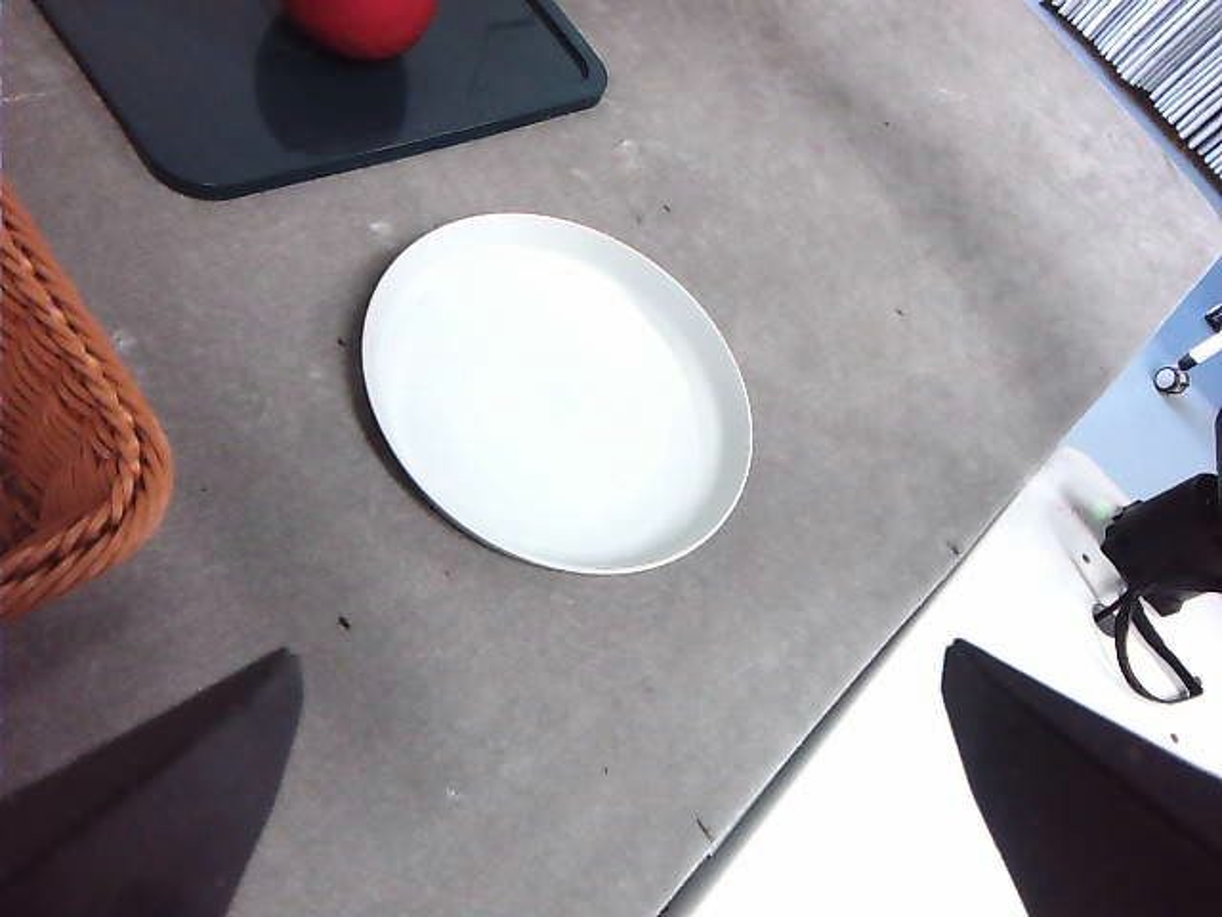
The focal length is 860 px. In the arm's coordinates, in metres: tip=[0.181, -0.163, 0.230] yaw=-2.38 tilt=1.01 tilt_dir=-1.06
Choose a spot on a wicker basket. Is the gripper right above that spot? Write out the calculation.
Wicker basket: at (86, 469)
Spot straight below the gripper: (392, 892)
Gap right in the picture ~ -0.115 m
Gap up in the picture ~ 0.100 m
Picture right, in the arm's axes = (cos(yaw), sin(yaw)) = (cos(-2.38), sin(-2.38)) = (-0.724, -0.690)
Picture up, in the arm's axes = (-sin(yaw), cos(yaw)) = (0.690, -0.724)
Move = gap right * picture right + gap up * picture up = -0.115 * (-0.724, -0.690) + 0.100 * (0.690, -0.724) = (0.152, 0.007) m
Target = tip + move = (0.181, -0.163) + (0.152, 0.007) = (0.333, -0.156) m
Distance to move = sqrt(0.152**2 + 0.007**2) = 0.152 m
Lined up (within 0.02 m)? 0.152 >= 0.02, so no
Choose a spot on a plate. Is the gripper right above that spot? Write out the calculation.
Plate: at (558, 392)
Spot straight below the gripper: (392, 892)
Gap right in the picture ~ 0.042 m
Gap up in the picture ~ 0.210 m
Picture right, in the arm's axes = (cos(yaw), sin(yaw)) = (cos(-2.38), sin(-2.38)) = (-0.724, -0.690)
Picture up, in the arm's axes = (-sin(yaw), cos(yaw)) = (0.690, -0.724)
Move = gap right * picture right + gap up * picture up = 0.042 * (-0.724, -0.690) + 0.210 * (0.690, -0.724) = (0.114, -0.181) m
Target = tip + move = (0.181, -0.163) + (0.114, -0.181) = (0.295, -0.344) m
Distance to move = sqrt(0.114**2 + (-0.181)**2) = 0.214 m
Lined up (within 0.02 m)? 0.214 >= 0.02, so no
